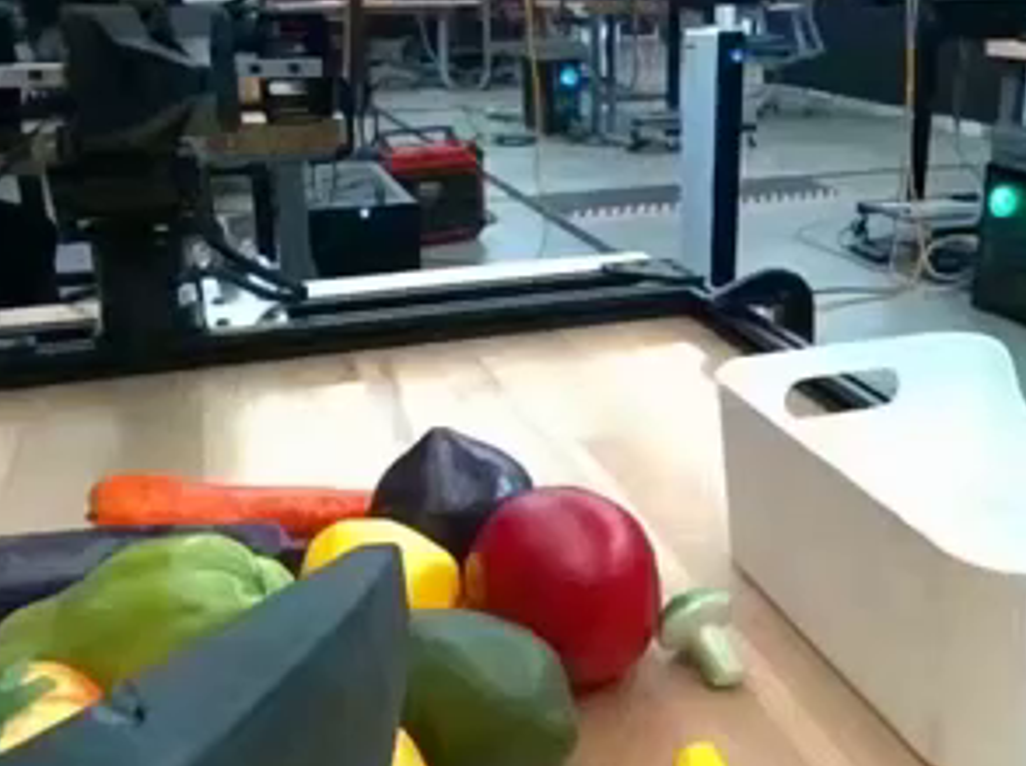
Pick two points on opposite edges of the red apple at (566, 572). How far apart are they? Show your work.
True size ≈ 6.9 cm
Endpoints: (491, 515), (649, 636)
Size in pixels = √((649 - 491)² + (636 - 515)²) = 199 px
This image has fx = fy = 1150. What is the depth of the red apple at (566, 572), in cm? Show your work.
Distance from the camera = focal length × true size / size in pixels = 1150 × 6.9 / 199 = 39.9 cm
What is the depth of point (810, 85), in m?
5.00
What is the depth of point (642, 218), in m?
4.13
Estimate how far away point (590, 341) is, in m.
0.79
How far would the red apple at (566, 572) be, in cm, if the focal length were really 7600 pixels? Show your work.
Distance from the camera = focal length × true size / size in pixels = 7600 × 6.9 / 199 = 263.5 cm
